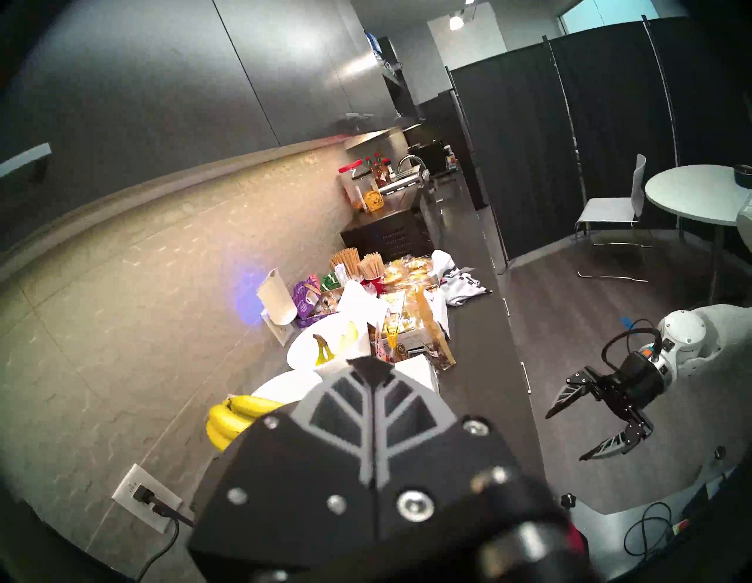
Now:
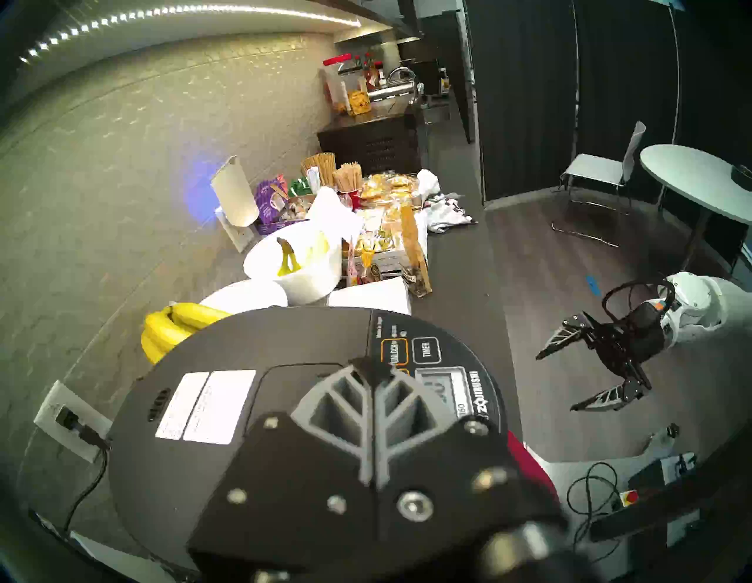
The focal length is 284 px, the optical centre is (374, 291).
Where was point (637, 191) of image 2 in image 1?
[655, 220]
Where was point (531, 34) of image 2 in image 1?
[520, 98]
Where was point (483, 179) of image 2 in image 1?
[502, 240]
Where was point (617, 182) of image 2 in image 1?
[631, 219]
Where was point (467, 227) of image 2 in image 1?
[483, 296]
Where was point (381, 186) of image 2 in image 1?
[400, 271]
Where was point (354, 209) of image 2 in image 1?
[378, 295]
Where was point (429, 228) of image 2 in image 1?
[448, 303]
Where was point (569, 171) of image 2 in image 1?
[582, 218]
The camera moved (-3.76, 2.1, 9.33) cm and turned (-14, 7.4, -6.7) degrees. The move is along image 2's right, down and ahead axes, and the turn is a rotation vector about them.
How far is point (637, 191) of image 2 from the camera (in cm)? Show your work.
In image 1: (655, 220)
Lens distortion: too large to triangulate
Depth by eye ≈ 229.4 cm
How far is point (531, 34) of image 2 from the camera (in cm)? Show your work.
In image 1: (520, 98)
Lens distortion: too large to triangulate
Depth by eye ≈ 187.6 cm
